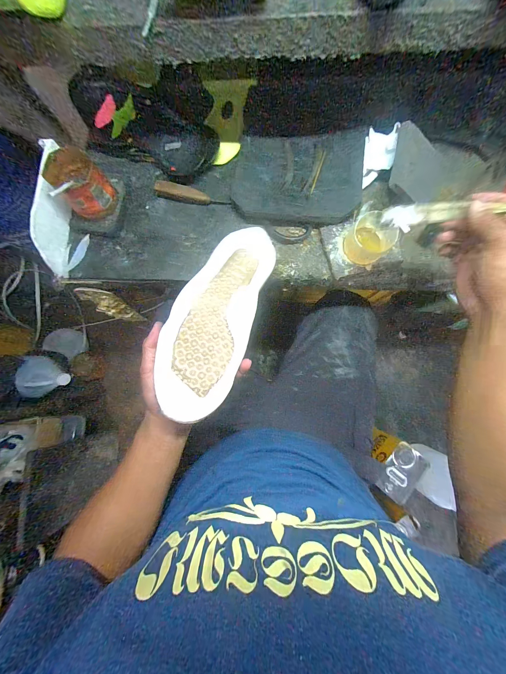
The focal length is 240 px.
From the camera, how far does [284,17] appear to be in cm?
38.3

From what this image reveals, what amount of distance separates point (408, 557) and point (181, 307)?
34.5 centimetres

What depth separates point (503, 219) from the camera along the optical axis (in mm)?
266

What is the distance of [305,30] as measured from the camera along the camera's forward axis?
390mm

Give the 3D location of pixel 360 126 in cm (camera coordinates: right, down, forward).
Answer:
(19.8, -38.9, 43.9)

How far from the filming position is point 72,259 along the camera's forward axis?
0.46m

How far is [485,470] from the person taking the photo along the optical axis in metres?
0.28

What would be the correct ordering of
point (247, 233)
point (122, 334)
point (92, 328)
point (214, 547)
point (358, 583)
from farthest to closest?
point (122, 334) > point (92, 328) > point (247, 233) > point (214, 547) > point (358, 583)

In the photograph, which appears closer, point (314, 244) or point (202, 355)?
point (202, 355)

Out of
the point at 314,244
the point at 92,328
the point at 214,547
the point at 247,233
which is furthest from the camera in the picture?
the point at 92,328

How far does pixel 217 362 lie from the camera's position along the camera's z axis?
0.32 m

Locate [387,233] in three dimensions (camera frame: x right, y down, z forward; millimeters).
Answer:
(227, -175, 402)

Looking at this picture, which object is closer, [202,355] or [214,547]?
[214,547]

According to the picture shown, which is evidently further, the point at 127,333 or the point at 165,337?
the point at 127,333

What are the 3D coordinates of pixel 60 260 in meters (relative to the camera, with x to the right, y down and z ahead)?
(-0.359, -0.142, 0.444)

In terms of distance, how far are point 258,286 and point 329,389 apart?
0.820ft

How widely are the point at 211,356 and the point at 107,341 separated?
0.36 metres

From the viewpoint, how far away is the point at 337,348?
471mm

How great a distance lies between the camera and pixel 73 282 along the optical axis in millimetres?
470

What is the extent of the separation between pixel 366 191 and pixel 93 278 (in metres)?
0.55

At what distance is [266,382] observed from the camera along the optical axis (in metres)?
0.44

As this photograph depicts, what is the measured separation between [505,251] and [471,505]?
299mm

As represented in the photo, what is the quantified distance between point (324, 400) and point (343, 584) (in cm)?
29.6
